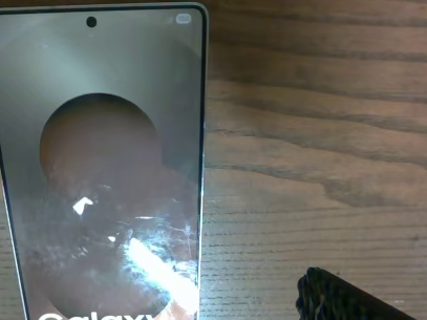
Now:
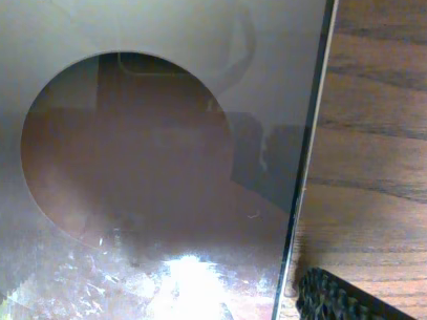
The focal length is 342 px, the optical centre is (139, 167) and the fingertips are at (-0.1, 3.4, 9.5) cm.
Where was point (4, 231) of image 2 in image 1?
[27, 201]
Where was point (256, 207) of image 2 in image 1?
[178, 180]
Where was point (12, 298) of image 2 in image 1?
[30, 247]
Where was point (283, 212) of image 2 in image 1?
[194, 182]
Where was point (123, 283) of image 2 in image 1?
[101, 233]
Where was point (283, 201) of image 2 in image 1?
[193, 176]
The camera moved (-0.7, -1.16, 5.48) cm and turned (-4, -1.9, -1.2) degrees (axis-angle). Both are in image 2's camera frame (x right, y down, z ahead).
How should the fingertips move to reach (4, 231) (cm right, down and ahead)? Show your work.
Match in image 1: (27, 201)
Lens distortion: small
With the camera's turn undone = (27, 201) rotated by (4, 1.9, 1.2) degrees = (39, 175)
Parallax in y = 175 - 231 = -56 px
Pixels from centre = 175 - 167 = 8 px
Depth = (focal length * move down - pixels from centre * move ahead) / parallax = (342 * (-1.16) - 8 * 5.48) / (-56) = (-396.72 - 43.84) / (-56) = -440.56 / (-56) = 7.9 cm
Right of the camera = (x - centre x) * depth / focal length = (4 - 139) * 7.9 / 342 = -3.1 cm
Down from the camera = (y - centre y) * depth / focal length = (231 - 167) * 7.9 / 342 = 1.5 cm
Offset = (right, down, depth) - fingertips = (-3.1, 1.5, 7.9) - (-0.1, 3.4, 9.5) = (-3.0, -1.9, -1.6) cm
Would the fingertips close on that exact spot? no
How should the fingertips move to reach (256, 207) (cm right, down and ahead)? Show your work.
Match in image 1: (178, 180)
Lens distortion: small
With the camera's turn undone = (178, 180) rotated by (4, 1.9, 1.2) degrees = (189, 157)
Parallax in x = 189 - 256 = -67 px
Pixels from centre = 189 - 139 = 50 px
Depth = (focal length * move right - pixels from centre * move ahead) / parallax = (342 * (-0.7) - 50 * 5.48) / (-67) = (-239.4 - 274) / (-67) = -513.4 / (-67) = 7.7 cm
Right of the camera = (x - centre x) * depth / focal length = (256 - 139) * 7.7 / 342 = 2.6 cm
Down from the camera = (y - centre y) * depth / focal length = (207 - 167) * 7.7 / 342 = 0.9 cm
Offset = (right, down, depth) - fingertips = (2.6, 0.9, 7.7) - (-0.1, 3.4, 9.5) = (2.7, -2.5, -1.8) cm
Would the fingertips close on that exact spot? no
